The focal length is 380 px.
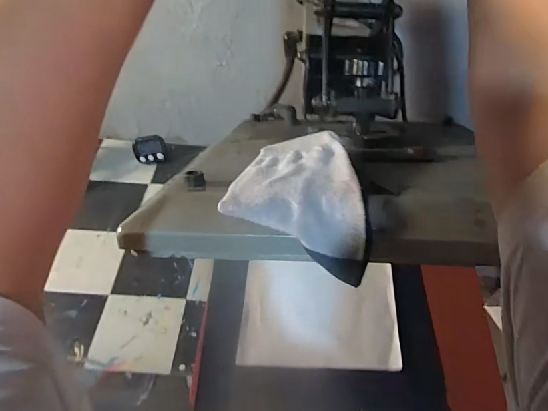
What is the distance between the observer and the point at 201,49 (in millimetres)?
819

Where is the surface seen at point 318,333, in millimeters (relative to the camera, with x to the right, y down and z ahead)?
(61, 172, 509)

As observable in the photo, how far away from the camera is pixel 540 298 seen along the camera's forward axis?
155mm

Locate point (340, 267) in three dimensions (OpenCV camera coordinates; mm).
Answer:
(46, 43, 260)

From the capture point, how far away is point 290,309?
1.725 feet

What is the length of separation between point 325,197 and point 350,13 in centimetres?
29.5

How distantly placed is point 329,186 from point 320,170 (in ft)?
0.10

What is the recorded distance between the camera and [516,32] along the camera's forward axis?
16.6 cm

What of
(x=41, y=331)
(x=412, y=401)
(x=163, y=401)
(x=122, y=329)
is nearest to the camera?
(x=41, y=331)

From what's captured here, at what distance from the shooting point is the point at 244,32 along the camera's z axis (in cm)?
75.0

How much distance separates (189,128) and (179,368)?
0.60 m

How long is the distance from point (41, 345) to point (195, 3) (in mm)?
723

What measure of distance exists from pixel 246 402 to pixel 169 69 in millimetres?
716

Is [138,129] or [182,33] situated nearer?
[182,33]

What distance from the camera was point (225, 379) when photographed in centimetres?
48.0

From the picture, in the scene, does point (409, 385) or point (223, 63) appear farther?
point (223, 63)

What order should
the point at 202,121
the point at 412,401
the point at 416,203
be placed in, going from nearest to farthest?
the point at 416,203
the point at 412,401
the point at 202,121

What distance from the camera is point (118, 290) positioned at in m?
0.72

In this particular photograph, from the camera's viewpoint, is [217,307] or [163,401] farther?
[163,401]

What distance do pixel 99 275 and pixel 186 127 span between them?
437mm

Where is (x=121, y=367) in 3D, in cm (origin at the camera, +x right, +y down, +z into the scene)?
(-24.1, 25.9, 63.1)

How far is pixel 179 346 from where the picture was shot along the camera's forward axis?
662 millimetres

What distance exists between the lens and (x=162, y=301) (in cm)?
70.5
